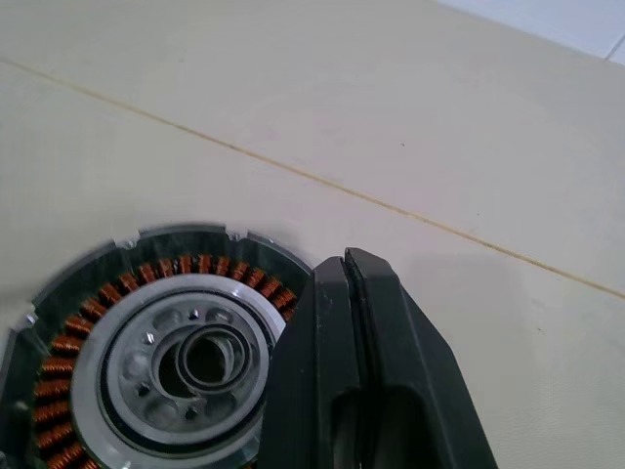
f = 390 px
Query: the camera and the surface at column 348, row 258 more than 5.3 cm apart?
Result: Yes
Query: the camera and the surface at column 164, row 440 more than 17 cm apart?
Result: No
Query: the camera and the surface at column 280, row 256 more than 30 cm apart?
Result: No
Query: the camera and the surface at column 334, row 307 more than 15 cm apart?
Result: No
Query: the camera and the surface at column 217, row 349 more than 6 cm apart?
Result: Yes
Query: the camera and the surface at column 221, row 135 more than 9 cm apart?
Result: Yes
